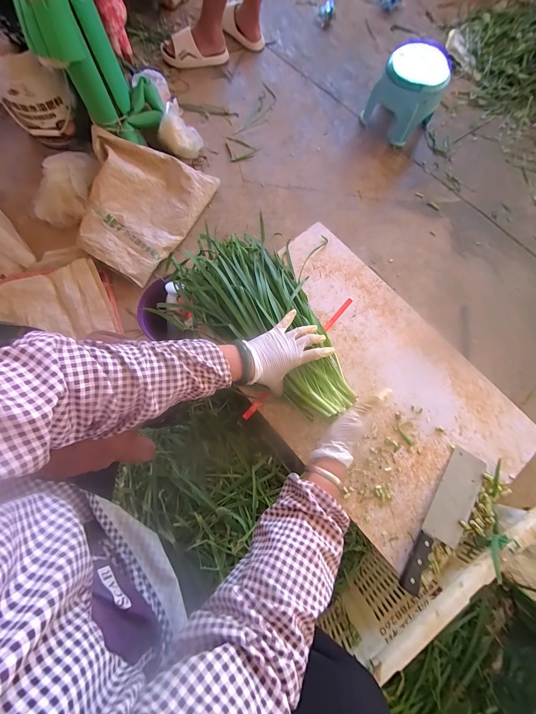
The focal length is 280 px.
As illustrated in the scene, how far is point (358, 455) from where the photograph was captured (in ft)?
1.77

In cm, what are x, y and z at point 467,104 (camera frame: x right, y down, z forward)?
(93.5, -118.5, 130.6)

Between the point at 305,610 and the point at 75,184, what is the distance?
1267 mm

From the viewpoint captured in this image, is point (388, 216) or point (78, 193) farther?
point (388, 216)

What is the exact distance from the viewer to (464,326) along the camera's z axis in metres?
1.00

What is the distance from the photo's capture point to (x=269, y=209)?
3.582 ft

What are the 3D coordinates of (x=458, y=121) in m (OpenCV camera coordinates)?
(0.873, -1.079, 1.274)

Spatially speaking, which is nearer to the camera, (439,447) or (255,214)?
(439,447)

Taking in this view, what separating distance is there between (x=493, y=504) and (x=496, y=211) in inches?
45.06

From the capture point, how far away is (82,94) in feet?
2.83

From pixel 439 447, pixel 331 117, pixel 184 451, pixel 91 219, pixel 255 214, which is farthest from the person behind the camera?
pixel 331 117

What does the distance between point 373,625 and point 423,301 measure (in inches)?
37.02

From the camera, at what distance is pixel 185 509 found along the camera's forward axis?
52.8 cm

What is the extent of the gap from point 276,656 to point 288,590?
2.07 inches

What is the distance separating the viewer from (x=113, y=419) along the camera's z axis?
1.088ft

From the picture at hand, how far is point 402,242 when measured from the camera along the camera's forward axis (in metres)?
1.06

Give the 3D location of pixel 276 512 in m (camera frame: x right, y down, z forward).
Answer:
(0.012, 0.218, 0.390)

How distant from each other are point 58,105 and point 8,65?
0.15 metres

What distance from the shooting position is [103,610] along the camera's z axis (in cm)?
30.5

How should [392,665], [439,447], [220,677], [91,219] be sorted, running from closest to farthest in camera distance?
[220,677], [392,665], [439,447], [91,219]

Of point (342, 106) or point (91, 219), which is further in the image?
point (342, 106)

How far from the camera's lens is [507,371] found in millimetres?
937

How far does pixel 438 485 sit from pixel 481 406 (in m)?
0.19
